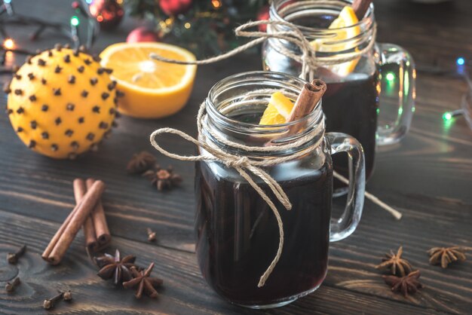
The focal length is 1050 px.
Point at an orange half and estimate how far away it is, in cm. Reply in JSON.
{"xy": [150, 77], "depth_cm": 77.4}
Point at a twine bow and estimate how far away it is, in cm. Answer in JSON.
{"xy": [246, 165], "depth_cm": 56.0}
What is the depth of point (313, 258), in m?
0.60
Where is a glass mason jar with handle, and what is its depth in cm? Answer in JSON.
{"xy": [249, 214], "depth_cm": 57.8}
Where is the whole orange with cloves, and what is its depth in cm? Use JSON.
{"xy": [62, 102], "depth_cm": 69.8}
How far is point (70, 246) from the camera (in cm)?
66.2
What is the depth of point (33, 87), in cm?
69.9
